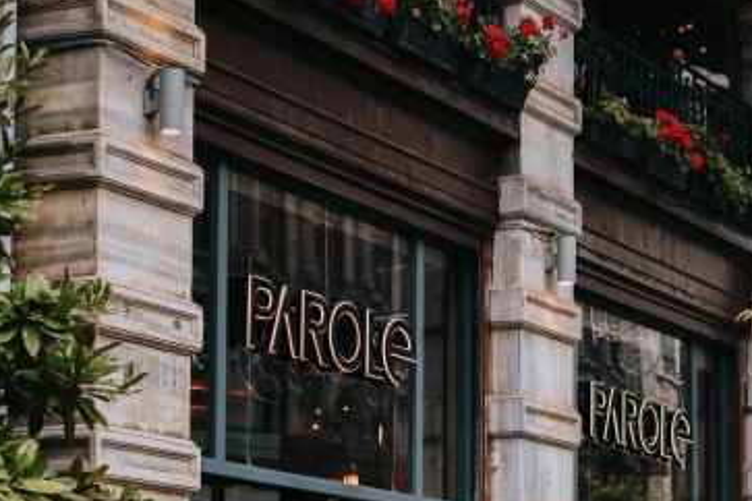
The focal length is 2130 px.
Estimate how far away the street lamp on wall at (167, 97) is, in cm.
1039.1
